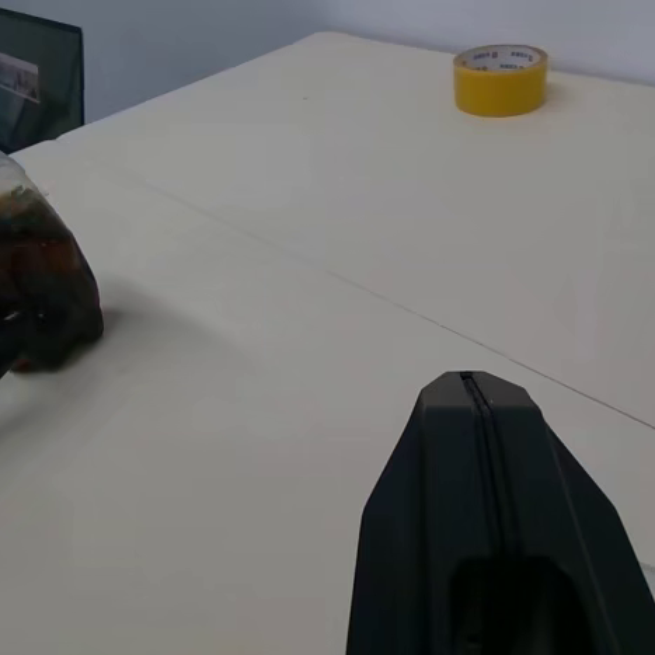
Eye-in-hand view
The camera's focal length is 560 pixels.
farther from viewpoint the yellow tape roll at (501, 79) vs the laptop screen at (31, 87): The laptop screen
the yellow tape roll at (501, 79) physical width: 8.3 cm
